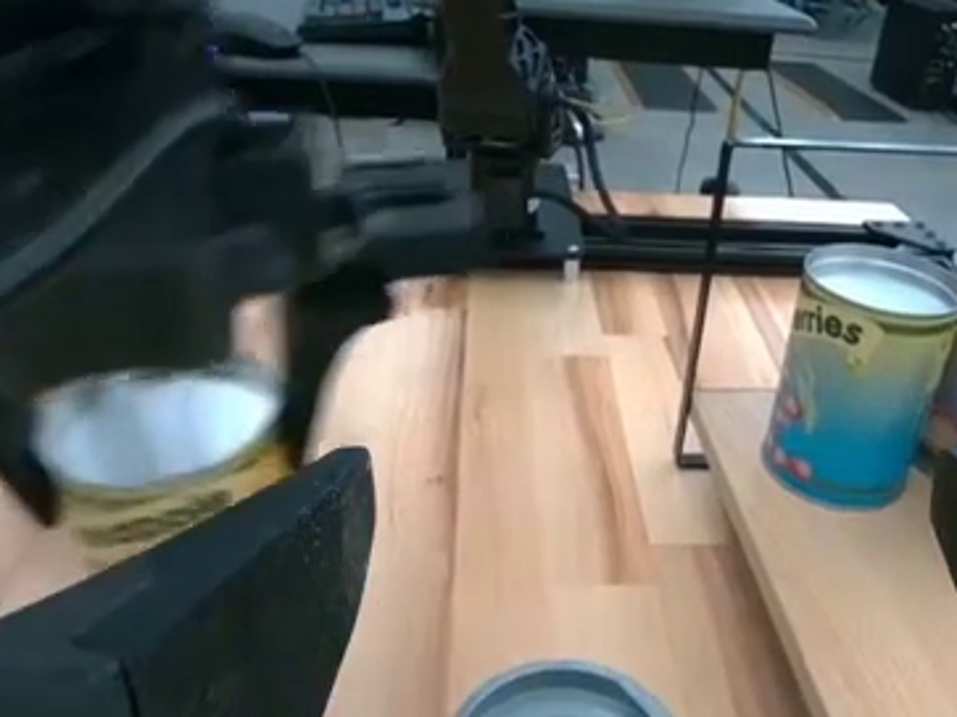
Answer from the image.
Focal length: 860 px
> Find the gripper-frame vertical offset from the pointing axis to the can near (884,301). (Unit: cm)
down: 5.4
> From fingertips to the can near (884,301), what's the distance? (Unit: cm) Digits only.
25.7
